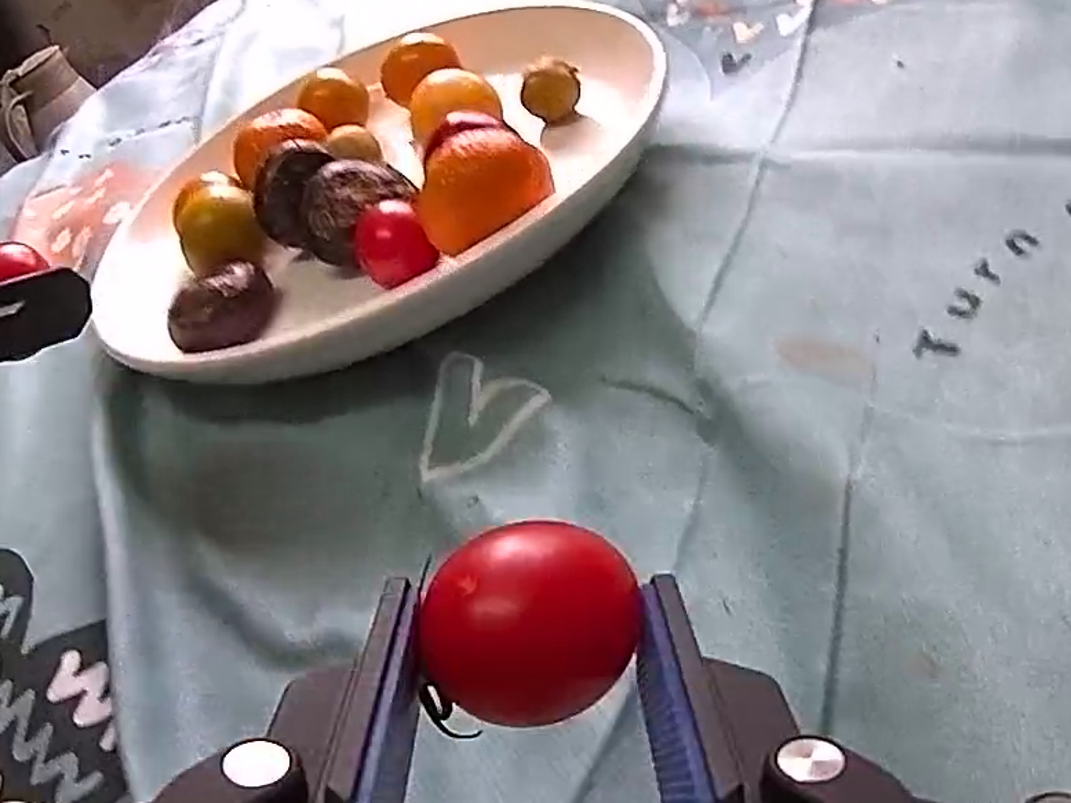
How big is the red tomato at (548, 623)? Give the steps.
Actual span ≈ 3.0 cm
Opposite edges: (419, 623), (640, 623)
Span in pixels = 640 − 419 = 221 px
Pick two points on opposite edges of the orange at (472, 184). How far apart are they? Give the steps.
Actual span ≈ 4.3 cm
Opposite edges: (420, 219), (531, 146)
Span in pixels = √((531 − 420)² + (219 − 146)²) = 133 px
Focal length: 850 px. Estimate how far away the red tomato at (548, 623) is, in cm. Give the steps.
Depth = focal length × actual span / span in pixels = 850 × 3.0 / 221 = 11.5 cm
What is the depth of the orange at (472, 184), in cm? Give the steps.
Depth = focal length × actual span / span in pixels = 850 × 4.3 / 133 = 27.5 cm
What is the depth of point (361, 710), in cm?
9.1
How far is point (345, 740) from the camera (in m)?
0.086
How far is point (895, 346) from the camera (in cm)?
21.0
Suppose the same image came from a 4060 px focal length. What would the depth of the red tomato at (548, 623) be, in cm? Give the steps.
Depth = focal length × actual span / span in pixels = 4060 × 3.0 / 221 = 55.1 cm
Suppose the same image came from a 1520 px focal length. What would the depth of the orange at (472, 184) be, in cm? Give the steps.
Depth = focal length × actual span / span in pixels = 1520 × 4.3 / 133 = 49.1 cm
